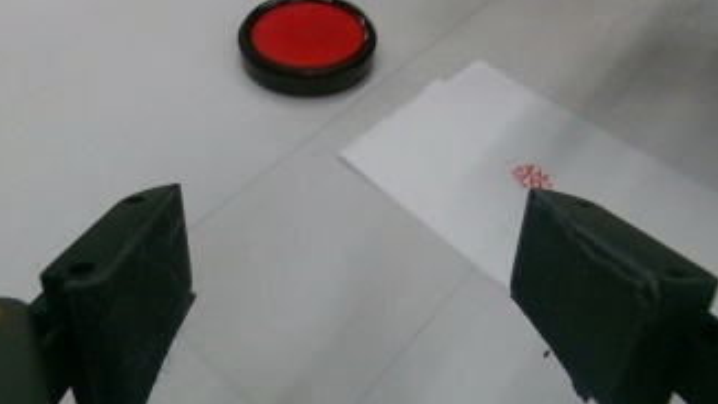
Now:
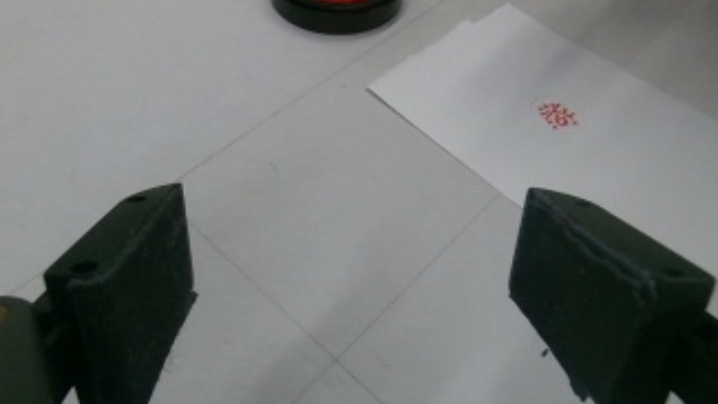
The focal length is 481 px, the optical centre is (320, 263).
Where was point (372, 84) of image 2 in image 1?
[344, 151]
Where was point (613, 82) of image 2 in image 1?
[586, 141]
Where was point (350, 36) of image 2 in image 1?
[320, 99]
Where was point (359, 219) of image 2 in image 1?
[331, 301]
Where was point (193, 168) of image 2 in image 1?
hidden
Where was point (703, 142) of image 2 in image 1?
[679, 202]
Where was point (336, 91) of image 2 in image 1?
[307, 159]
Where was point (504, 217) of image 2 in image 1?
[481, 292]
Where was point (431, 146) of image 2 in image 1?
[405, 217]
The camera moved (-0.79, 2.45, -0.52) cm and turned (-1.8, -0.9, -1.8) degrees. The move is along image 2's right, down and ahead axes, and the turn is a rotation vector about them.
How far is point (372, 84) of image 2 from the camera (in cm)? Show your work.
In image 1: (344, 151)
Lens distortion: small
Without the rotation = (344, 151) rotated by (1.8, 0.9, 1.8) degrees = (356, 136)
Disparity in y = 136 - 84 = 52 px
Pixels from centre = 136 - 263 = -127 px
Depth = (focal length * move down - pixels from centre * move ahead) / disparity = (481 * 2.45 - (-127) * (-0.52)) / 52 = (1178.45 - 66.04) / 52 = 1112.41 / 52 = 21.4 cm
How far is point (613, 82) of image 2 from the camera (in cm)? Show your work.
In image 1: (586, 141)
Lens distortion: small
Without the rotation = (586, 141) rotated by (1.8, 0.9, 1.8) degrees = (602, 132)
Disparity in y = 132 - 82 = 50 px
Pixels from centre = 132 - 263 = -131 px
Depth = (focal length * move down - pixels from centre * move ahead) / disparity = (481 * 2.45 - (-131) * (-0.52)) / 50 = (1178.45 - 68.12) / 50 = 1110.33 / 50 = 22.2 cm
